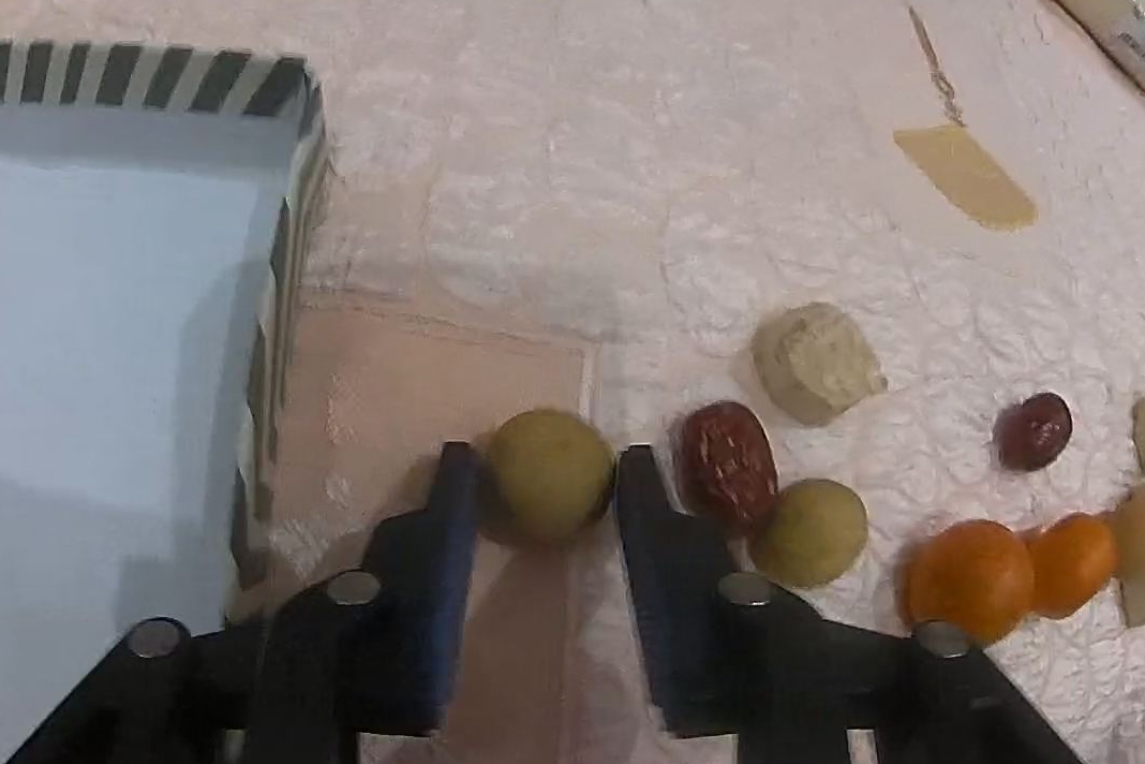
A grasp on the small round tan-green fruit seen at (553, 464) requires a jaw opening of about 2 cm.
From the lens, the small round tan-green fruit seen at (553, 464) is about 11 cm away.
